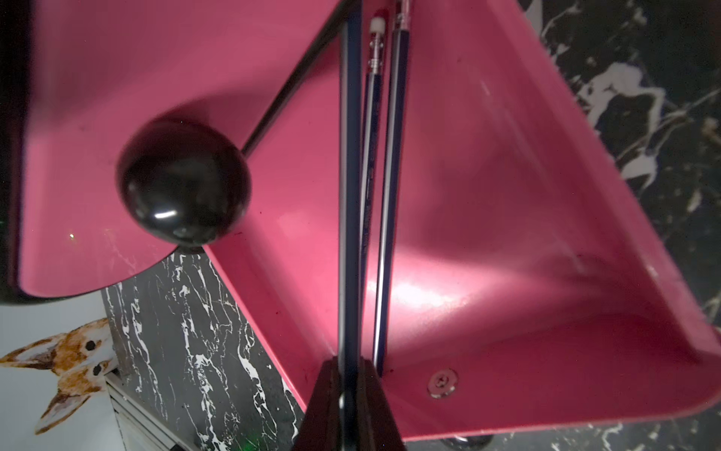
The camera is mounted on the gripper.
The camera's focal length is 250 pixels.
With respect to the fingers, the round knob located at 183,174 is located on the left.
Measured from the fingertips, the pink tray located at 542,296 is 3.5 inches away.
